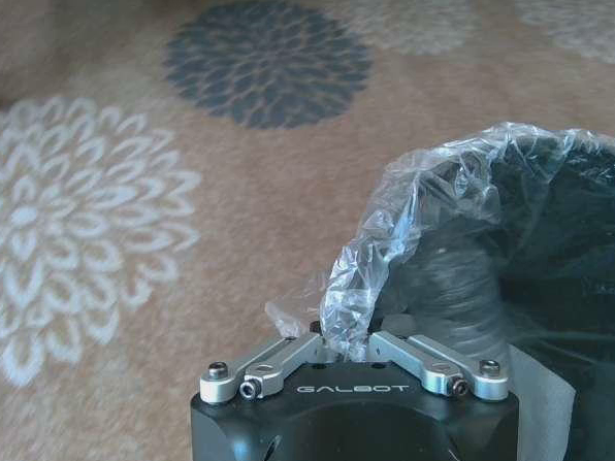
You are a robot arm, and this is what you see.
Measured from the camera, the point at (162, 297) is 19 in away.
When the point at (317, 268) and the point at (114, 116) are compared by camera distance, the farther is the point at (114, 116).
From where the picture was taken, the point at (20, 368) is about 17 in away.
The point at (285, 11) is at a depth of 32 in.
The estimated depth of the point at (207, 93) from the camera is 27 in.
